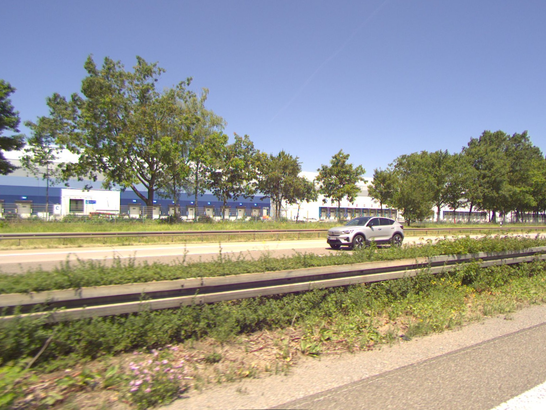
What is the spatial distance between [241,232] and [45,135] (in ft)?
73.5

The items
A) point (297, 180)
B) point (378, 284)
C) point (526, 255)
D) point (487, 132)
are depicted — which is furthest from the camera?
point (487, 132)

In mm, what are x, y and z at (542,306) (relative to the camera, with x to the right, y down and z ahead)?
(4434, 1609, 5481)

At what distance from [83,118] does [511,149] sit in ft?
253

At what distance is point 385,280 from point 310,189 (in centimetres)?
4170

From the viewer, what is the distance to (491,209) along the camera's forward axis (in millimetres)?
75105

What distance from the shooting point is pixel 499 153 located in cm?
6565

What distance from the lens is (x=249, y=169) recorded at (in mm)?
47455

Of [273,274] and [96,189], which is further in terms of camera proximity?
[96,189]

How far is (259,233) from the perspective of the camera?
28.4 meters

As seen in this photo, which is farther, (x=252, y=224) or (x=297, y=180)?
(x=297, y=180)

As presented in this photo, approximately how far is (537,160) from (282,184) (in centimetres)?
6605

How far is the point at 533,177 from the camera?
6919 cm

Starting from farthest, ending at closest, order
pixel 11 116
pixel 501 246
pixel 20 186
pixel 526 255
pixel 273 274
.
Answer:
pixel 20 186
pixel 11 116
pixel 526 255
pixel 501 246
pixel 273 274

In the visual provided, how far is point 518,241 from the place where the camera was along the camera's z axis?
7.40 m

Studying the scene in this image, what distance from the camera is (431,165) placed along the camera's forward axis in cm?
6675

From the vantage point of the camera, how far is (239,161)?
135 feet

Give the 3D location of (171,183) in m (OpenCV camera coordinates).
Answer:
(-11.90, -2.40, 39.51)

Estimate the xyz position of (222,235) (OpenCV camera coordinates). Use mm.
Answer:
(-3913, 2246, 26070)

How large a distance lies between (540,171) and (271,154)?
222 ft

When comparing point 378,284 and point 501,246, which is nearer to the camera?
point 378,284

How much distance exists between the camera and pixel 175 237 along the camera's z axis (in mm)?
24379

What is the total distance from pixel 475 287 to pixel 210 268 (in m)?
4.94
